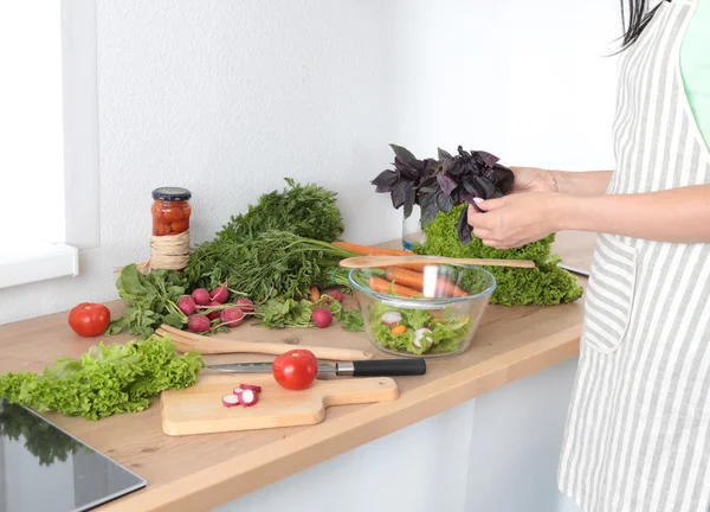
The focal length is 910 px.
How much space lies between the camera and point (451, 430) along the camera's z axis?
5.13 feet

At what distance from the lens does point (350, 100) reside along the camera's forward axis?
2.02 m

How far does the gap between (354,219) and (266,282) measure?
1.61ft

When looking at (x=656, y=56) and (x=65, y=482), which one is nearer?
(x=65, y=482)

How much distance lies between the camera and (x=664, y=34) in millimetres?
1234

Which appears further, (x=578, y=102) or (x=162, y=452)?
(x=578, y=102)

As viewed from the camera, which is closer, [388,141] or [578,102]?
[388,141]

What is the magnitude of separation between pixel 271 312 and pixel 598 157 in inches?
51.2

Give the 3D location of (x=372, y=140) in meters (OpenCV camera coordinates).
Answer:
(0.04, -0.27, 2.10)

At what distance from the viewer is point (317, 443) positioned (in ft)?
3.92

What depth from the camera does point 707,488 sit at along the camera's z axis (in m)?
1.27

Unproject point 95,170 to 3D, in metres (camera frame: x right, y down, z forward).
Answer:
(-0.46, -0.15, 1.60)

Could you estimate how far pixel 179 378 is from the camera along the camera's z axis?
127 cm

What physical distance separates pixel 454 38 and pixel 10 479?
1.57 m

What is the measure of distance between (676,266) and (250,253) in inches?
30.5

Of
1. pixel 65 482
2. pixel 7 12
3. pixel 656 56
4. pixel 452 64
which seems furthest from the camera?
pixel 452 64

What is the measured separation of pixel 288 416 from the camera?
1222 millimetres

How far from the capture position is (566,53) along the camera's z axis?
98.5 inches

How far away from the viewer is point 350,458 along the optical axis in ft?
4.51

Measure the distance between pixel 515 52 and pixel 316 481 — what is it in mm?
1513

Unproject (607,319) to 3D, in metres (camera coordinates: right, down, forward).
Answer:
(0.38, 0.09, 1.35)

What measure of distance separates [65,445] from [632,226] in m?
0.78

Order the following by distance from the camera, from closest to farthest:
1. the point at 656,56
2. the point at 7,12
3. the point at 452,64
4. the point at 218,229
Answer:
the point at 656,56 < the point at 7,12 < the point at 218,229 < the point at 452,64
